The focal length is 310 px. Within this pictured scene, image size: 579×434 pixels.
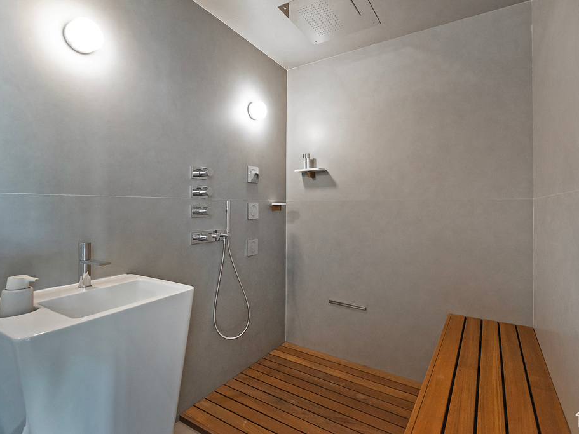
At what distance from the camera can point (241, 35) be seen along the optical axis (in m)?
2.02

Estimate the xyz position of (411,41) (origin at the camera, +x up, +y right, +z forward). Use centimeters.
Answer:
(114, 79, 202)

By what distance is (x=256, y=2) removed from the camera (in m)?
1.69

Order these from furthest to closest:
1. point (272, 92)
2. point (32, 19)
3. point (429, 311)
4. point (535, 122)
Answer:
point (272, 92)
point (429, 311)
point (535, 122)
point (32, 19)

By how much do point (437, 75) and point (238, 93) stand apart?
1258 mm

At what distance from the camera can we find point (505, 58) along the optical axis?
1.76 m

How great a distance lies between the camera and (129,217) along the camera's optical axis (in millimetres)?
1393

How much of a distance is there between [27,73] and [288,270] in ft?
6.49

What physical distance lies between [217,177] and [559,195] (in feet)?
5.21

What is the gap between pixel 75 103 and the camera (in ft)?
3.89

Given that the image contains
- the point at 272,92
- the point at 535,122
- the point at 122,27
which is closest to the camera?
the point at 122,27

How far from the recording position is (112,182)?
132 cm

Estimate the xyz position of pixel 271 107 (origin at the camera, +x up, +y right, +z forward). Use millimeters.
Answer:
(837, -144, 2332)

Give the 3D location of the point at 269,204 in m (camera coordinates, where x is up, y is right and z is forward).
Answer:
(0.09, -0.16, 2.32)

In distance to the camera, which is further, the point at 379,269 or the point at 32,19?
the point at 379,269

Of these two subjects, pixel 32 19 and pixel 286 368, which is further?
pixel 286 368

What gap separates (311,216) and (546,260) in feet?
4.64

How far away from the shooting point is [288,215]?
8.25 ft

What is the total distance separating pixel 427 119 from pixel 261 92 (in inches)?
44.9

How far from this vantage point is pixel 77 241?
119 cm

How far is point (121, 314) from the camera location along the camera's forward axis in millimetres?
938

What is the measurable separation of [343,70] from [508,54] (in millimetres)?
977

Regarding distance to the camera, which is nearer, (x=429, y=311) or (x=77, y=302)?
(x=77, y=302)
